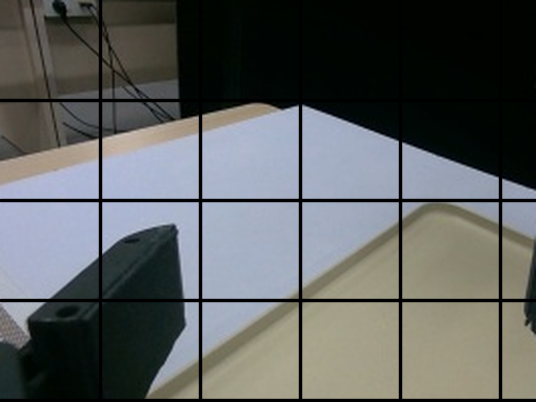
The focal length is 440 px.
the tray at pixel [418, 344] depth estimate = 11.6 inches
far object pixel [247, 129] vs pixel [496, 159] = pixel [496, 159]
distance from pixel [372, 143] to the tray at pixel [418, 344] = 15.2 inches
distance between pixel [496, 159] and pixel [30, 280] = 34.1 inches
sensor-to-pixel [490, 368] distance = 10.9 inches
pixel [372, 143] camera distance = 24.7 inches
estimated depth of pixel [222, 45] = 54.6 inches
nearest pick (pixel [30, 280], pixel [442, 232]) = pixel [30, 280]
